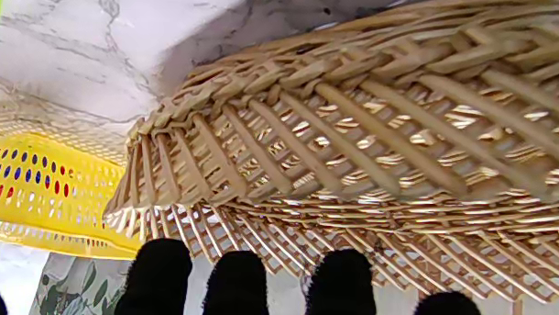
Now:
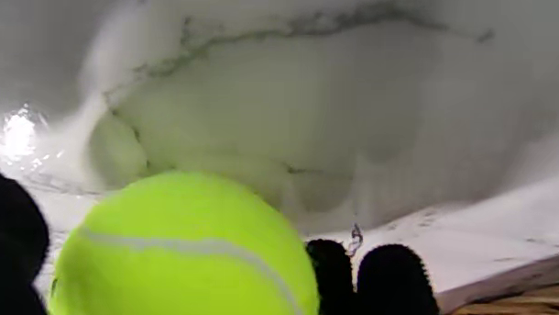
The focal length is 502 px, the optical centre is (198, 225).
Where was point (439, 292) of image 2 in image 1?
[166, 48]
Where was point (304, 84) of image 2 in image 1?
out of view
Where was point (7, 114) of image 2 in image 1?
out of view
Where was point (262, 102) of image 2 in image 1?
out of view
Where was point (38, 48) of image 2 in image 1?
out of view
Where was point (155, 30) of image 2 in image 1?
out of view
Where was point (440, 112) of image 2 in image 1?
out of view
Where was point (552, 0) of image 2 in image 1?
out of view
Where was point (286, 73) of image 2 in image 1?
out of view
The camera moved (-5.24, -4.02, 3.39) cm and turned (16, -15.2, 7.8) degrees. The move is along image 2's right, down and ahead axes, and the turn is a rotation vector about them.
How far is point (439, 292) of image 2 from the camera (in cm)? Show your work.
Match in image 1: (166, 48)
Lens distortion: small
Without the rotation = (166, 48) rotated by (-16, 15.2, -7.8) degrees = (285, 191)
Disparity in x = 285 - 439 = -154 px
Pixels from centre = 285 - 198 = 87 px
Depth = (focal length * move right - pixels from centre * move ahead) / disparity = (502 * (-5.24) - 87 * 3.39) / (-154) = (-2630.48 - 294.93) / (-154) = -2925.41 / (-154) = 19.0 cm
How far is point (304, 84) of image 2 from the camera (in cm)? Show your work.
Match in image 1: out of view, so can't triangulate
Depth ~ 9.2 cm
